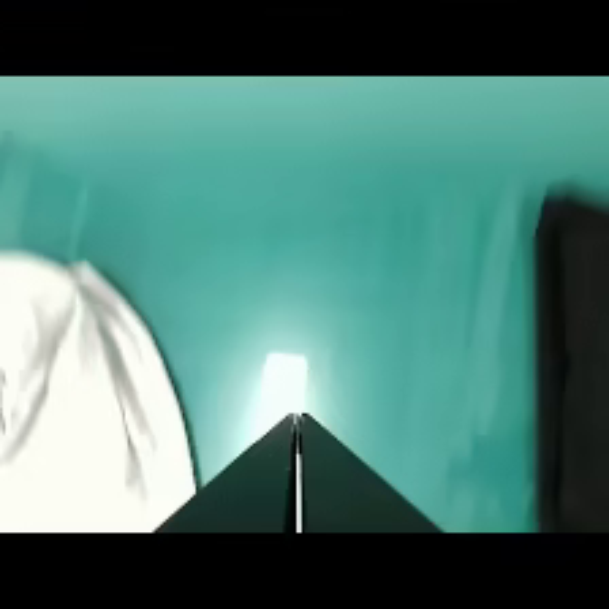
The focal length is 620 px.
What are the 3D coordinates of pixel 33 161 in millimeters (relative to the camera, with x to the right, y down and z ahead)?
(-242, -186, 656)

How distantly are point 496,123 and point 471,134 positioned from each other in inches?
0.80

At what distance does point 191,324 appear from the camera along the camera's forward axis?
1.838 ft

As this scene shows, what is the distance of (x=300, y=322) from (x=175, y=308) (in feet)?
0.392

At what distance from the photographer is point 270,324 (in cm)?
53.7

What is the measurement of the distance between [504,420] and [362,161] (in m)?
0.246

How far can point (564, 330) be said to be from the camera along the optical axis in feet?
1.507

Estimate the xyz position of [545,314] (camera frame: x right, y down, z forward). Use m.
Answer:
(0.210, -0.018, 0.466)

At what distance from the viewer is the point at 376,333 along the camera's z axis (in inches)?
19.90

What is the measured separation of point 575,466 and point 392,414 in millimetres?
131

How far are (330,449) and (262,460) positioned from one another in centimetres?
1.6

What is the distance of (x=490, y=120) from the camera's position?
51.4 centimetres

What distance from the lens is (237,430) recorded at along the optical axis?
53.0 cm

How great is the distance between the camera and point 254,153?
0.578 metres

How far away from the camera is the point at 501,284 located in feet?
1.580

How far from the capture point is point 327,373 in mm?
512

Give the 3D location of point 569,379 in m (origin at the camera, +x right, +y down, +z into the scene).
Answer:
(0.220, 0.030, 0.451)

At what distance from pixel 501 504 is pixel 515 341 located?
0.121 m
